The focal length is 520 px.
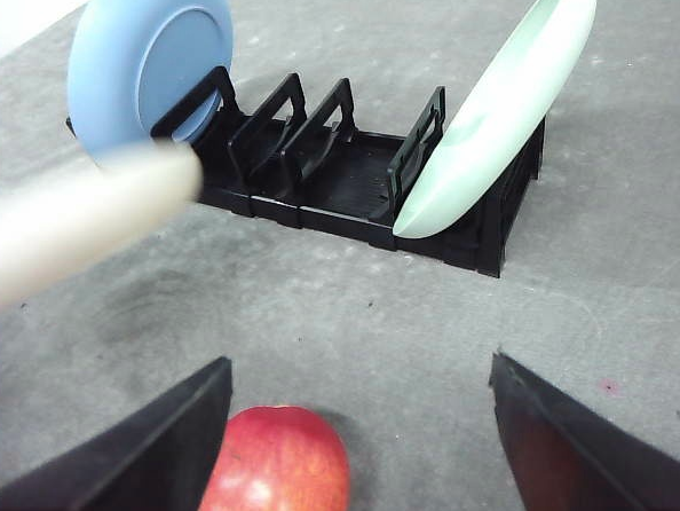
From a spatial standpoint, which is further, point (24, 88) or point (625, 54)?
point (24, 88)

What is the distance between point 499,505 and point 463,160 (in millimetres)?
180

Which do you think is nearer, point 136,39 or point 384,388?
point 384,388

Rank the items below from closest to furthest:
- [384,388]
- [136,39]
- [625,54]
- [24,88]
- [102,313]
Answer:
1. [384,388]
2. [136,39]
3. [102,313]
4. [625,54]
5. [24,88]

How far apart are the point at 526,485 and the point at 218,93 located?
47.8cm

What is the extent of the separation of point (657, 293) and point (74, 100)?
42.6 cm

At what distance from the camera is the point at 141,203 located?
1.077 ft

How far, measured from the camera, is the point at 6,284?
0.944 ft

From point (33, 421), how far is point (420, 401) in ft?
0.88

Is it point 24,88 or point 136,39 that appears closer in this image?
point 136,39

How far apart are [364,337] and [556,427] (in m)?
0.27

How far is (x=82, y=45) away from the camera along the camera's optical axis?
369mm

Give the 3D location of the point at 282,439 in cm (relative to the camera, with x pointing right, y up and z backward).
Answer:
(-2.7, -8.5, -24.4)

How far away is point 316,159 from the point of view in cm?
44.0

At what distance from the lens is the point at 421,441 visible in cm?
30.0

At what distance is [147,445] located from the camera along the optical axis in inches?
3.38

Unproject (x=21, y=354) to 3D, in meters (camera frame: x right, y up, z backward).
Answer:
(-0.245, -0.076, -0.411)

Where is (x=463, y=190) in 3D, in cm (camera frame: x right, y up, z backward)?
(6.6, 3.5, -27.3)

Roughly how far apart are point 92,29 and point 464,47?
370 mm

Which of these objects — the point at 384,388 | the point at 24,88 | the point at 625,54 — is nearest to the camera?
the point at 384,388

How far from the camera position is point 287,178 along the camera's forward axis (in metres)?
0.40

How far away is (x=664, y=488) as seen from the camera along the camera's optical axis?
0.230 feet

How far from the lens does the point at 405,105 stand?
0.51m
